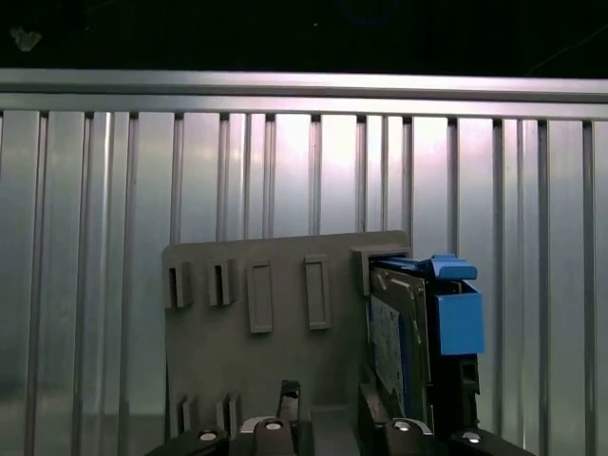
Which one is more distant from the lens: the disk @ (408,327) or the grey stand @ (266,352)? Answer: The grey stand.
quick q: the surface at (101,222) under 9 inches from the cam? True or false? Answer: False.
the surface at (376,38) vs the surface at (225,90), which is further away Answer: The surface at (376,38).
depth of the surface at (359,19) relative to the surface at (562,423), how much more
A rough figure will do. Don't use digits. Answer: Thirty inches.
